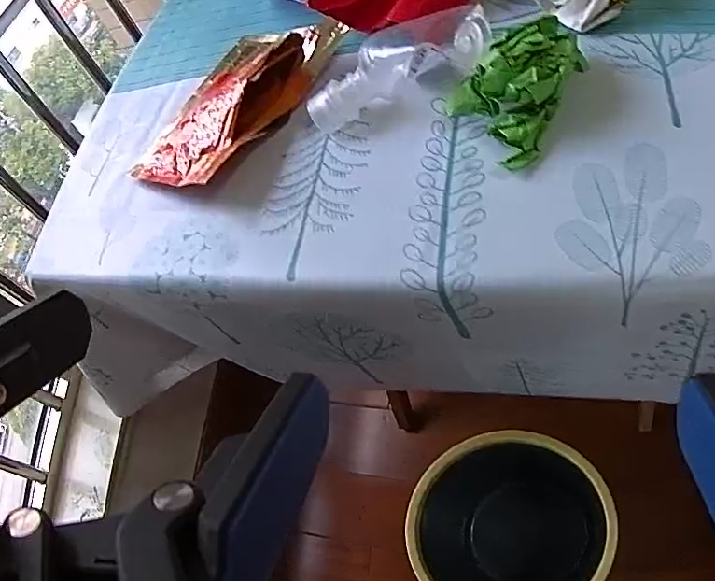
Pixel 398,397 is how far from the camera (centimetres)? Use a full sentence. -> Measured from the camera, pixel 398,397 is 89.1 centimetres away.
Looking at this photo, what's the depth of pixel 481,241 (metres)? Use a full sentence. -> The camera sees pixel 481,241 at a depth of 0.284 metres.
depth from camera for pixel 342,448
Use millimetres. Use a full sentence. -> Pixel 342,448 appears at a camera distance of 973 millimetres.
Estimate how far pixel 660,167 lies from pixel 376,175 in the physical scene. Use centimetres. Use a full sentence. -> distance from pixel 376,175 to pixel 660,167 is roughly 16.1 centimetres
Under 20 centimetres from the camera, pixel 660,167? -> No
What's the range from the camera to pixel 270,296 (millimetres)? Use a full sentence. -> The camera is separated from pixel 270,296 by 327 millimetres.
